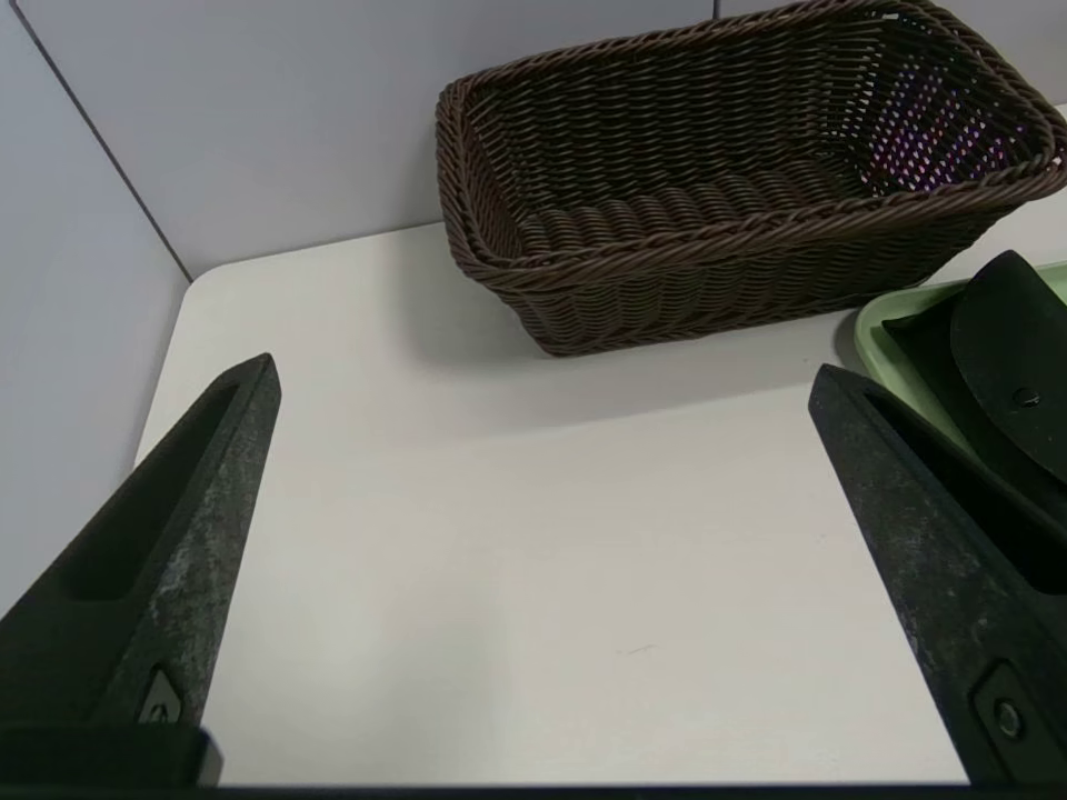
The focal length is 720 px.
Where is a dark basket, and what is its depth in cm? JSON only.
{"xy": [714, 176], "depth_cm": 49.5}
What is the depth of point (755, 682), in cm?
29.8
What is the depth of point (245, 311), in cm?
51.4
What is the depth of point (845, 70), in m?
0.452
